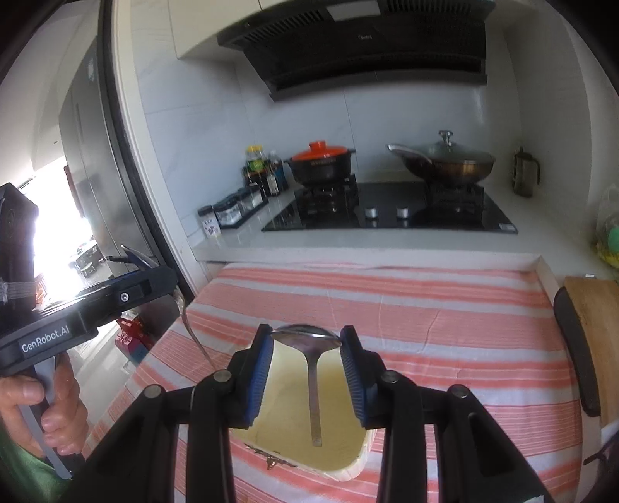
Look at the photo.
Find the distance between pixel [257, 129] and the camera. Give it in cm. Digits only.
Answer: 99.1
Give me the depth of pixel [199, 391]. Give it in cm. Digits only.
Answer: 6.7
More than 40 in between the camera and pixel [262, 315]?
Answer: no
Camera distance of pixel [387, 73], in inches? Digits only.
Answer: 23.8
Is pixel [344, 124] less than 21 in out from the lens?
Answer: no
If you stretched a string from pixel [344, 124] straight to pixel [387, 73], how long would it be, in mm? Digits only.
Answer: 305
